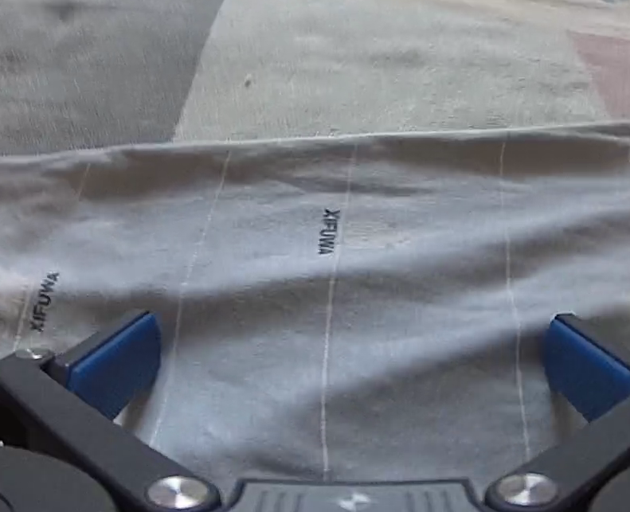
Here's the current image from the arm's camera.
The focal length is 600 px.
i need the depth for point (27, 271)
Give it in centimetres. approx. 16.3 centimetres
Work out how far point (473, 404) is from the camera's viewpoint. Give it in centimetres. approx. 14.3 centimetres
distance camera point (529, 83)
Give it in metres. approx. 0.233 metres
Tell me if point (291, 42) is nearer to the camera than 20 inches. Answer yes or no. yes
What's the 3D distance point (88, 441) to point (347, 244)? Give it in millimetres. approx. 110 millimetres
